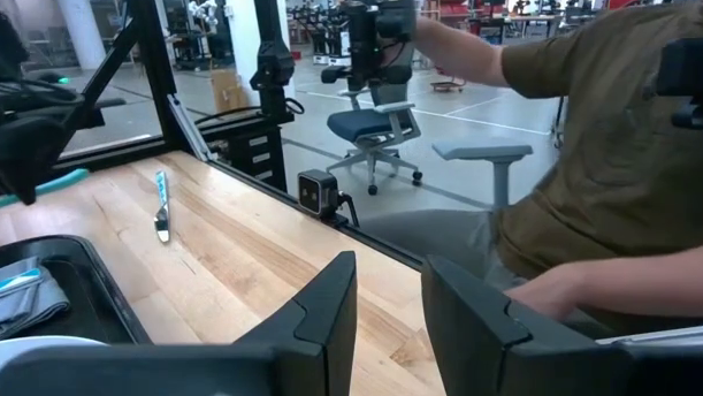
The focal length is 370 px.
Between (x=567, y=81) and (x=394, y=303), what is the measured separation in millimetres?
398

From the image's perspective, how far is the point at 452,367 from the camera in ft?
0.261

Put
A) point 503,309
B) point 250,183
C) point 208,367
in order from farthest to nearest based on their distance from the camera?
point 250,183, point 503,309, point 208,367

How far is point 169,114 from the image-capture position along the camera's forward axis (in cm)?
68.1

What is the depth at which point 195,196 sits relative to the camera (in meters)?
0.520

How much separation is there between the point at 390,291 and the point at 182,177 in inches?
15.97

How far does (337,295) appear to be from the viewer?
0.252 ft

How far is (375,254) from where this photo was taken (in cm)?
37.9

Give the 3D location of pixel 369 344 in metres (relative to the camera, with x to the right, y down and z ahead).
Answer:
(0.014, 0.111, 0.281)

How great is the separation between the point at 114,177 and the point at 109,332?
37.4 centimetres

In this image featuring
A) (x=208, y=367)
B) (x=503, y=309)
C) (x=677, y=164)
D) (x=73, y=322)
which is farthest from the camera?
(x=677, y=164)

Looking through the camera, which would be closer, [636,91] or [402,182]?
[636,91]

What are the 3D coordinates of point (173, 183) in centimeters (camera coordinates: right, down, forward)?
(-27.0, -2.2, 56.5)

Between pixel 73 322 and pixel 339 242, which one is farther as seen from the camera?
pixel 339 242

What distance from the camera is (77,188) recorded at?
56.1 centimetres

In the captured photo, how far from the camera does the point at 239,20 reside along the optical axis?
3137 mm

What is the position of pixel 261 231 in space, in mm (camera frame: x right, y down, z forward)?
(-103, 39, 427)

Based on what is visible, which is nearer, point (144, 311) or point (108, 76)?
point (144, 311)

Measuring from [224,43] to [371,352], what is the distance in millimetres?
4245

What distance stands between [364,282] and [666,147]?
1.147ft

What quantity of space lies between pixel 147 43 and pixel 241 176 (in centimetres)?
29.4

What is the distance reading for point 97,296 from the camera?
0.336 meters

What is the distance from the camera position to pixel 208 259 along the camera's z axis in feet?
1.267
